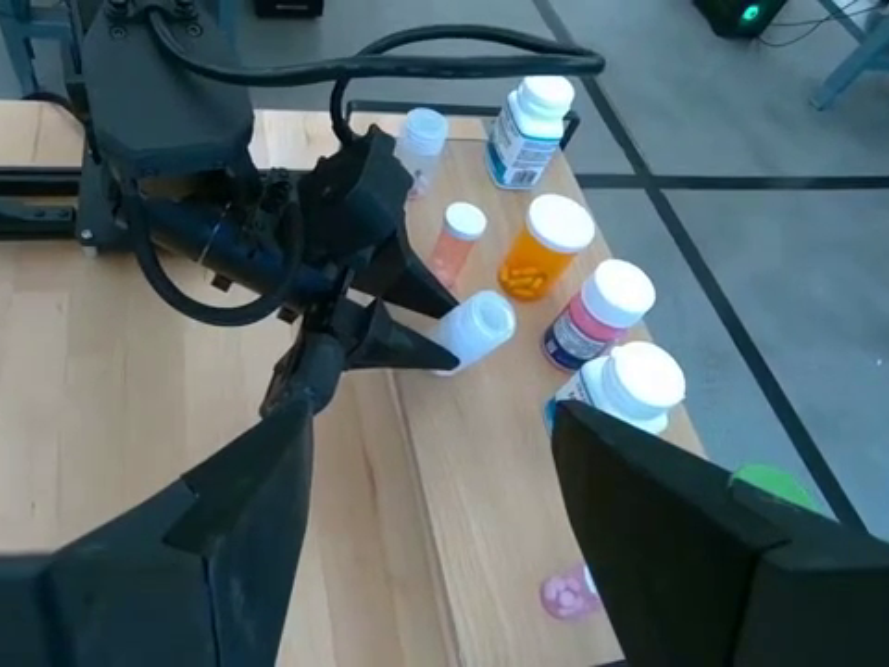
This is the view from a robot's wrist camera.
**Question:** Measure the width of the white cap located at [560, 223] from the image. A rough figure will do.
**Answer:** 44 millimetres wide.

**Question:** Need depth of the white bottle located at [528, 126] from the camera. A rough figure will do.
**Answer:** It's about 437 millimetres away.

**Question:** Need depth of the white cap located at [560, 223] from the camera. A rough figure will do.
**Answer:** Roughly 383 millimetres from the viewpoint.

